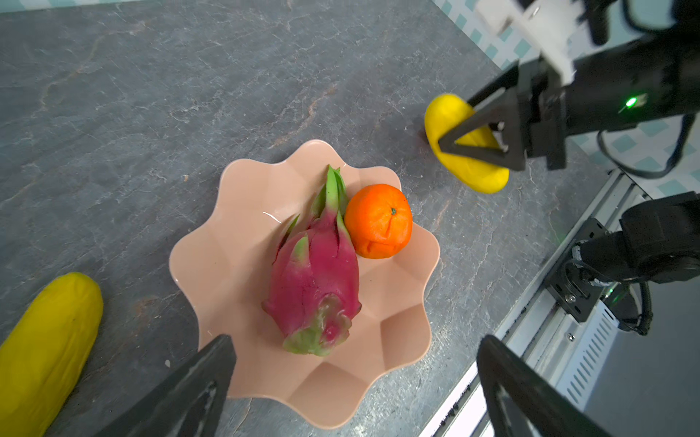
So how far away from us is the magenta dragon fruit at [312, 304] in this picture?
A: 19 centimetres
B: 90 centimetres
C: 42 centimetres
A
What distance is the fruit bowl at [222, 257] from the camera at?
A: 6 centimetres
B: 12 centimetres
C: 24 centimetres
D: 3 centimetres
C
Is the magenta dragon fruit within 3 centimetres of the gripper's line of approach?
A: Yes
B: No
B
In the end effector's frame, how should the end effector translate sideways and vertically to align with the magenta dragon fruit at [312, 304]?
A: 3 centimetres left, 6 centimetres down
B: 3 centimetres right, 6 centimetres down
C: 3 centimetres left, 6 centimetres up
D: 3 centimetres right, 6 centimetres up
A
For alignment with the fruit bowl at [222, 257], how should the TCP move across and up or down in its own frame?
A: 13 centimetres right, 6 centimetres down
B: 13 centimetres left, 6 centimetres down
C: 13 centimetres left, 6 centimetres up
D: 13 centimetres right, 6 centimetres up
B
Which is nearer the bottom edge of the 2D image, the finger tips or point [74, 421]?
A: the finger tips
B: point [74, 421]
B
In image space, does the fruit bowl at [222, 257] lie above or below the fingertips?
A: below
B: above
B
